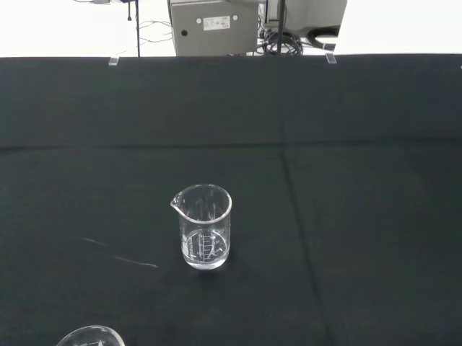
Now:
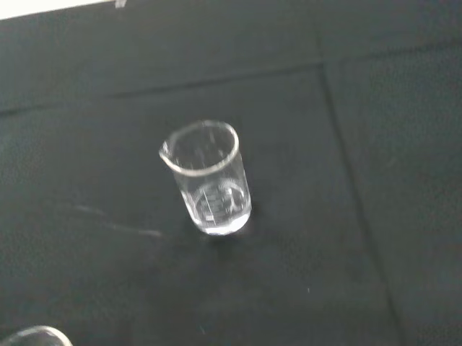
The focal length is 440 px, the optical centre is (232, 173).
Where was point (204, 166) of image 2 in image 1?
[202, 216]
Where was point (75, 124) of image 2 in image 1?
[80, 169]
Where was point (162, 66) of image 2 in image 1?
[153, 128]
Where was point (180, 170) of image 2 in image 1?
[187, 218]
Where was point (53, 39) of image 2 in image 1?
[52, 89]
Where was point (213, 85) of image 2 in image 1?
[197, 150]
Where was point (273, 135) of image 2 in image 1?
[246, 197]
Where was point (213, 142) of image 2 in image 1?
[211, 199]
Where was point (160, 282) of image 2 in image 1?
[160, 304]
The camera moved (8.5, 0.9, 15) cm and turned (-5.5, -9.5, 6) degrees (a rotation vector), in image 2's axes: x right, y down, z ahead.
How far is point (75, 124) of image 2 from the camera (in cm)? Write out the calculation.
In image 1: (80, 169)
Lens distortion: small
Without the rotation = (80, 169) rotated by (5.5, 9.5, -6) degrees = (156, 139)
Shift in x = 156 - 75 = 81 px
Pixels from centre = 156 - 232 = -76 px
Depth = (focal length · move right - pixels from centre · move ahead) / shift = (440 · 8.5 - (-76) · 15) / 81 = (3740 - (-1140)) / 81 = 4880 / 81 = 60.2 cm
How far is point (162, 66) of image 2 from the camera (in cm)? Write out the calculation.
In image 1: (153, 128)
Lens distortion: small
Without the rotation = (153, 128) rotated by (5.5, 9.5, -6) degrees = (220, 91)
Shift in x = 220 - 162 = 58 px
Pixels from centre = 220 - 232 = -12 px
Depth = (focal length · move right - pixels from centre · move ahead) / shift = (440 · 8.5 - (-12) · 15) / 58 = (3740 - (-180)) / 58 = 3920 / 58 = 67.6 cm
